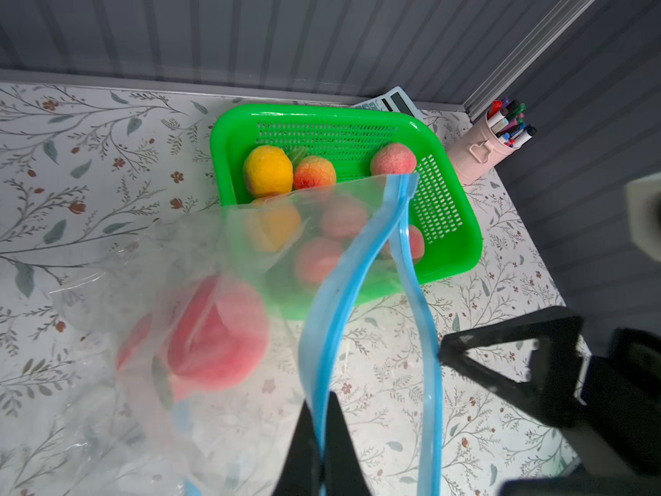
depth from camera for point (560, 455)
(in cm) Roughly 47.0 cm.
depth from camera for point (281, 147)
(in cm) Roughly 40.8 cm.
depth from camera for point (507, 330)
(in cm) Roughly 16.0 cm.
depth from camera for point (557, 469)
(in cm) Roughly 45.7 cm.
depth from camera for point (84, 417)
(in cm) Roughly 26.8 cm.
